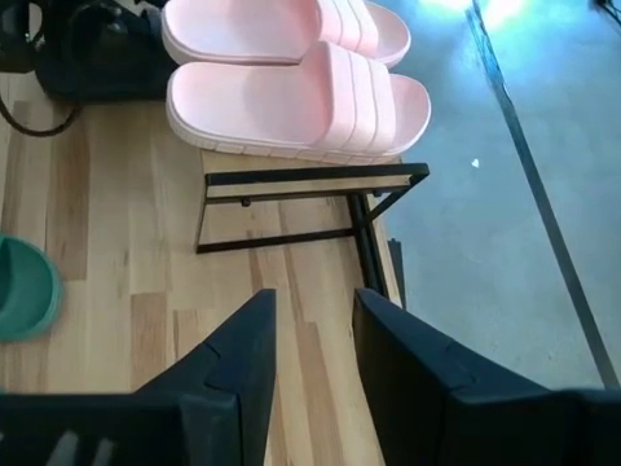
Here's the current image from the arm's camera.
foreground pick, the spot at <221, 395> vs the spot at <183, 127>: the spot at <221, 395>
foreground pick, the spot at <327, 51> vs the spot at <415, 247>: the spot at <327, 51>
foreground pick, the spot at <56, 372> vs the spot at <532, 188>: the spot at <56, 372>
lens-to-spot at <214, 444> distance: 0.042 m
point-to-point distance the spot at <56, 372>–the spot at <221, 395>: 0.429 m
